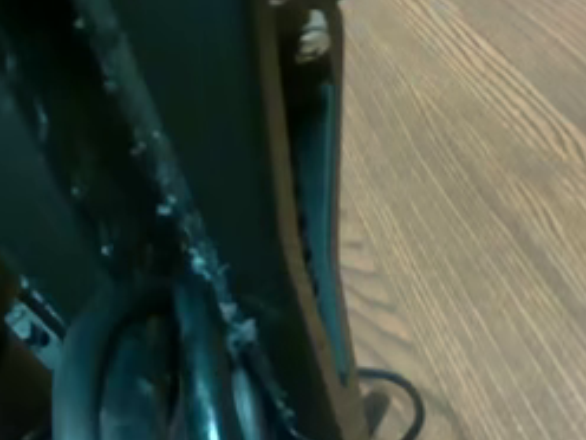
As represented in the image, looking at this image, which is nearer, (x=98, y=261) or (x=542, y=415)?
(x=98, y=261)

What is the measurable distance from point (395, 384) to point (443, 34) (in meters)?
0.357

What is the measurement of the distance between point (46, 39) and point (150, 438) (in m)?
0.044

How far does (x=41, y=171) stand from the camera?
0.079 metres

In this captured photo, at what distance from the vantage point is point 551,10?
2.102 ft

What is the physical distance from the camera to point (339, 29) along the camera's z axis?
4.75 inches

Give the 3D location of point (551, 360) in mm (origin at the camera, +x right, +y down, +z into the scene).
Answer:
(133, 73, 397)

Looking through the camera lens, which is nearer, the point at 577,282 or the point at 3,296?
the point at 3,296

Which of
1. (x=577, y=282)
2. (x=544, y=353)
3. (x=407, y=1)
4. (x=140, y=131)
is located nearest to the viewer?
(x=140, y=131)

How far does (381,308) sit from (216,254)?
387mm

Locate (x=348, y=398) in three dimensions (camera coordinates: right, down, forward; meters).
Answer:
(0.007, 0.024, 0.102)

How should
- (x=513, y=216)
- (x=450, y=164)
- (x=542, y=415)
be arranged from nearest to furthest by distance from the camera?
(x=542, y=415) → (x=513, y=216) → (x=450, y=164)

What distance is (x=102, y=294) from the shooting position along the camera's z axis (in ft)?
0.273

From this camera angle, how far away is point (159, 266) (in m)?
0.089

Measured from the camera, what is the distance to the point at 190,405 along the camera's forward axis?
0.262 feet

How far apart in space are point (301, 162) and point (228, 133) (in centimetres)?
3.9

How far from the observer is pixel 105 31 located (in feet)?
0.248

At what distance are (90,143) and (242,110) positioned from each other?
0.020 meters

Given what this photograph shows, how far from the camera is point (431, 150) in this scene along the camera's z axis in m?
0.557

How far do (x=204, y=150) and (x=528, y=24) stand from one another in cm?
61.2

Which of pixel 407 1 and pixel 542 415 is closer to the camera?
pixel 542 415

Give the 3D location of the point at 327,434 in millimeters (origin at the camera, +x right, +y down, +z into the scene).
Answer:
(4, 26, 92)

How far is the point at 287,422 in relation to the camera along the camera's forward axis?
88 mm
